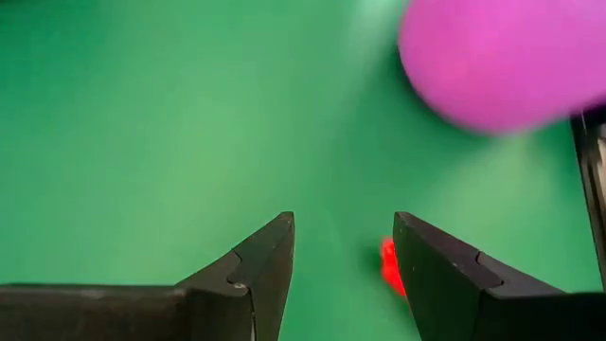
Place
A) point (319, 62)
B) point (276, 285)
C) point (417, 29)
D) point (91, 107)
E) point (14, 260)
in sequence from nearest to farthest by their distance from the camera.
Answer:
point (276, 285) → point (14, 260) → point (91, 107) → point (417, 29) → point (319, 62)

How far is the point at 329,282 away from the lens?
0.188 metres

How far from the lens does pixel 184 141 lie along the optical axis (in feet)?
0.643

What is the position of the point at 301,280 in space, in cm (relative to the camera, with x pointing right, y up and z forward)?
(-0.3, -6.4, 18.4)

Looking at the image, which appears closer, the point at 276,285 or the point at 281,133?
the point at 276,285

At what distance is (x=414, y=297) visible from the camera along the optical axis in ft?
0.285

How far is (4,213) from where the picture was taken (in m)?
0.158

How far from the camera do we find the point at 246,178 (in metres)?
0.198

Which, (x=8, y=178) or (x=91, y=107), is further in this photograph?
(x=91, y=107)

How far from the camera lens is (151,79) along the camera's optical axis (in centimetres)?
20.5

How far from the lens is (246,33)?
0.239 metres

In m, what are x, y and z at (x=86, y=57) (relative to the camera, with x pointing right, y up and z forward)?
(-0.144, 0.076, 0.199)

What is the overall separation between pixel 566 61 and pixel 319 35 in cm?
16.9

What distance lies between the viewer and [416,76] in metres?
0.236

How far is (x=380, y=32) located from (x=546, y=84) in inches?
5.74

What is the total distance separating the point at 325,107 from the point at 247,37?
8.2 cm

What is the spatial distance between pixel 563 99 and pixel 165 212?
0.806ft

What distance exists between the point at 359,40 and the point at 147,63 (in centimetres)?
17.1

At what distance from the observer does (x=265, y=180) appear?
0.200 metres

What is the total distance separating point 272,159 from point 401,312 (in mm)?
128

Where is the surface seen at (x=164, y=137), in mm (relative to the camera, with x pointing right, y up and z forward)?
(-90, 23, 193)

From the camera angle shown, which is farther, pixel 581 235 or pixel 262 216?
pixel 581 235

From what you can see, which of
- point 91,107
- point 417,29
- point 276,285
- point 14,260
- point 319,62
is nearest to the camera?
point 276,285
